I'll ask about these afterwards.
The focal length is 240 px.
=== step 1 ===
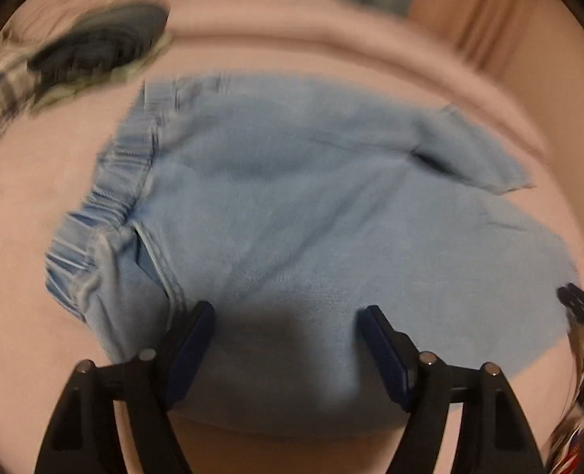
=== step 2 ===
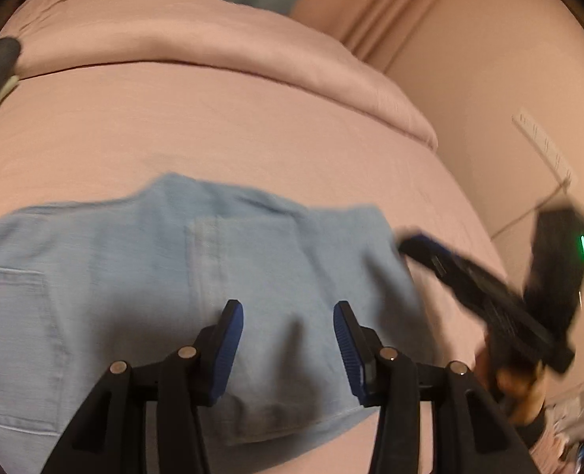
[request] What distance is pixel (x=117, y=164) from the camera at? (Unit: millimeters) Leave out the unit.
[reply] 162
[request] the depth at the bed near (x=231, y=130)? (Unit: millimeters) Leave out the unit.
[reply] 255
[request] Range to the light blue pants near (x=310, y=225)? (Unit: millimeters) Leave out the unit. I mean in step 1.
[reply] 134
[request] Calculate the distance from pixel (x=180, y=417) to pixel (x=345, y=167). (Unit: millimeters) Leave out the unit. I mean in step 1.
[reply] 171
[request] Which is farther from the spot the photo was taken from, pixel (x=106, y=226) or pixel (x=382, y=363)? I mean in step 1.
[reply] pixel (x=106, y=226)
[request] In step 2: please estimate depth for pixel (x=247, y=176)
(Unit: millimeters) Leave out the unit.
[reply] 222
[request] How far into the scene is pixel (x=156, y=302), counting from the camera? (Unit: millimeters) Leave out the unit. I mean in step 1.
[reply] 98
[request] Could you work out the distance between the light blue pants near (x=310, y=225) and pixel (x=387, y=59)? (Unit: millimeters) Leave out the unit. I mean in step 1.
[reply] 457
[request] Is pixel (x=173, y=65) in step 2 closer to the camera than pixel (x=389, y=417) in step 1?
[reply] No.
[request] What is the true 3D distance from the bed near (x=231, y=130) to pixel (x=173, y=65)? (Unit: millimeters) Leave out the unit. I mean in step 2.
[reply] 229
